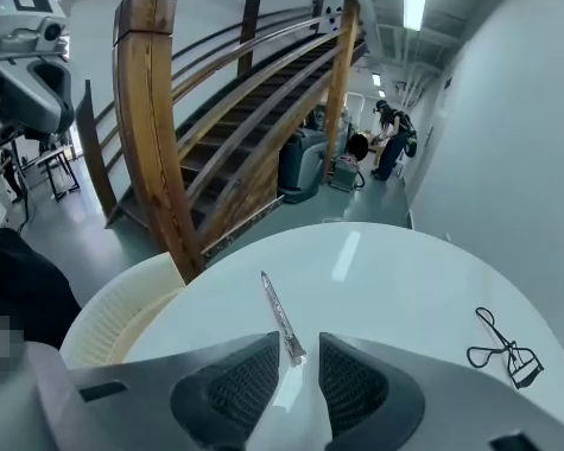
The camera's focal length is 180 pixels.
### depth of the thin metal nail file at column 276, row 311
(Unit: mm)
Approximately 137 millimeters

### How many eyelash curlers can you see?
One

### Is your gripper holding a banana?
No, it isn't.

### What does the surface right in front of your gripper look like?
It is a smooth, glossy white tabletop with a rounded edge.

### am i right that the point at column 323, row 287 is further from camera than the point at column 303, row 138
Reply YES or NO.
NO

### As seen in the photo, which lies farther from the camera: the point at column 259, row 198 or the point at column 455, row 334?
The point at column 259, row 198

